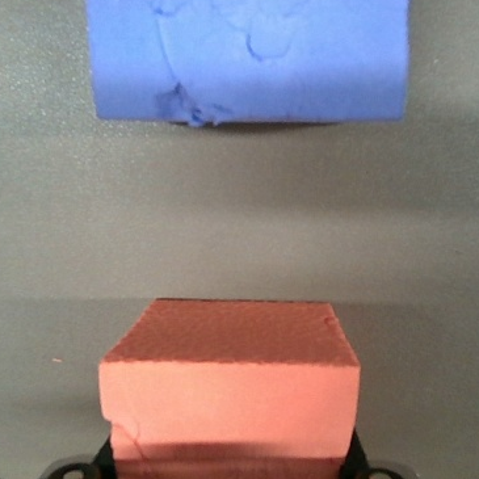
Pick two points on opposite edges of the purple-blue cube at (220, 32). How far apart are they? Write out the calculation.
Actual size ~ 6.0 cm
Edges: (88, 32), (407, 32)
Size in pixels = 407 - 88 = 319 px
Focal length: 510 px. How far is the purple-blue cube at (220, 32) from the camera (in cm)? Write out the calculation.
Depth = focal length * actual size / size in pixels = 510 * 6.0 / 319 = 9.6 cm
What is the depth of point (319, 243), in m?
0.168
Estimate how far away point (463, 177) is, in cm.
16.2
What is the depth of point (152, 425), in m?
0.119
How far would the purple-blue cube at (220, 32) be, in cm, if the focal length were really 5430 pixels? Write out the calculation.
Depth = focal length * actual size / size in pixels = 5430 * 6.0 / 319 = 102.1 cm
